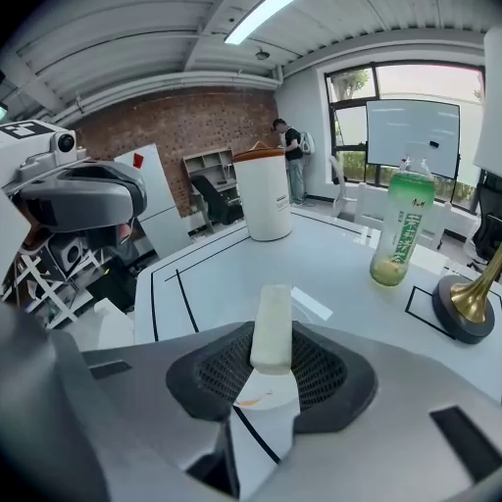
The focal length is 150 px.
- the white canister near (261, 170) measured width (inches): 4
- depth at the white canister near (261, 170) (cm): 30
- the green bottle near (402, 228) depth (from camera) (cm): 16
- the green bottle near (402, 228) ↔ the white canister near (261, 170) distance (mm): 280
